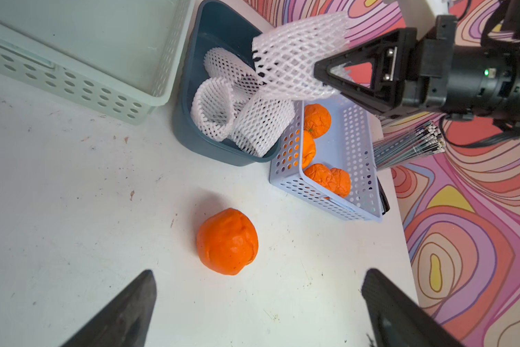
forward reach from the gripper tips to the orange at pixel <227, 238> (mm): 131
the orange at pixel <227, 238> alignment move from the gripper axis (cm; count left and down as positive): 3.6, 11.2
